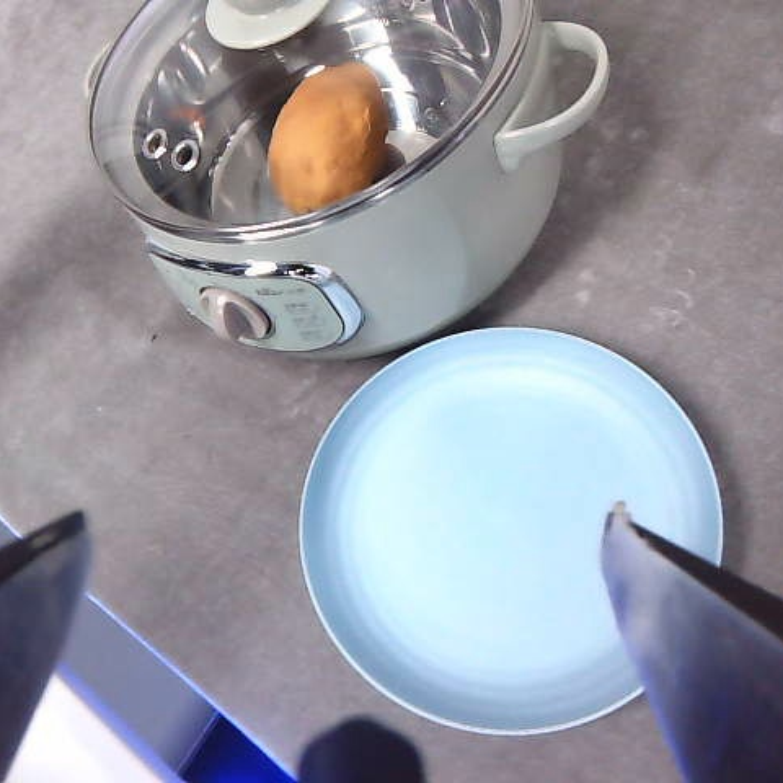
camera fixed. does the lid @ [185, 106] move left or right to get centred horizontally? Answer in JSON.
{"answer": "right"}
The lid stays put; if you carried the plate @ [468, 473] there, would you move it right or left across the image? Answer in JSON.
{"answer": "left"}
Which vertical direction, in this photo, should the gripper move to put distance between itself and the lid? Answer in JSON.
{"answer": "down"}
Would the fingertips undershoot the level of the plate @ [468, 473] were the gripper moved 10 centimetres forward along its axis? Answer in JSON.
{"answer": true}
